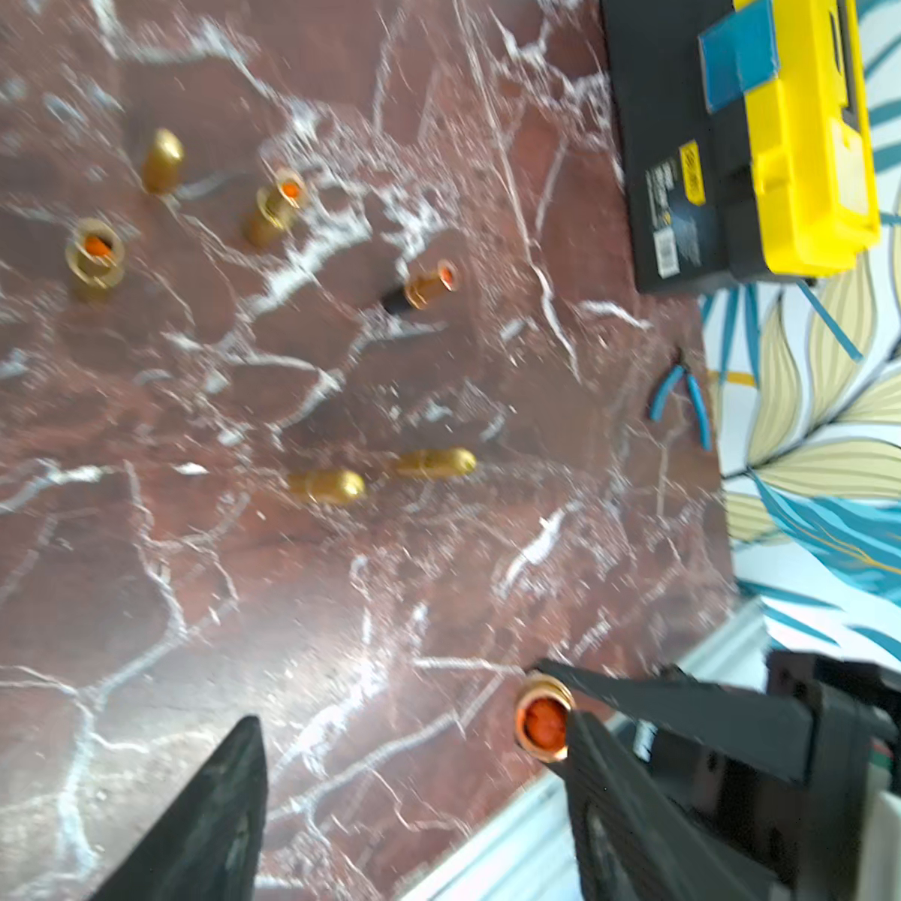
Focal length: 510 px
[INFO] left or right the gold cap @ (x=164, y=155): left
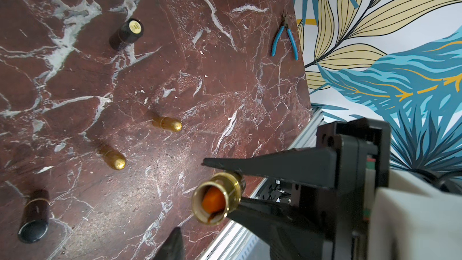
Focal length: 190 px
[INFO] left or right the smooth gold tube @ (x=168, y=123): left
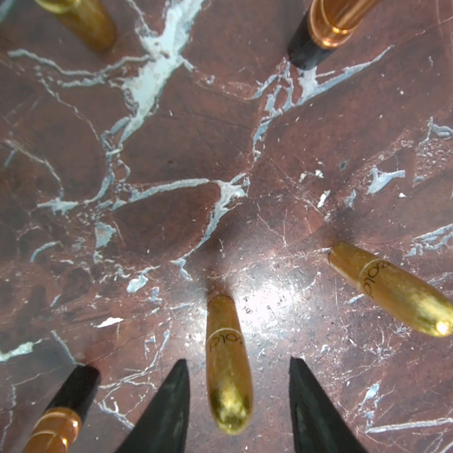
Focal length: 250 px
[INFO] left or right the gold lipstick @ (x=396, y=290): right
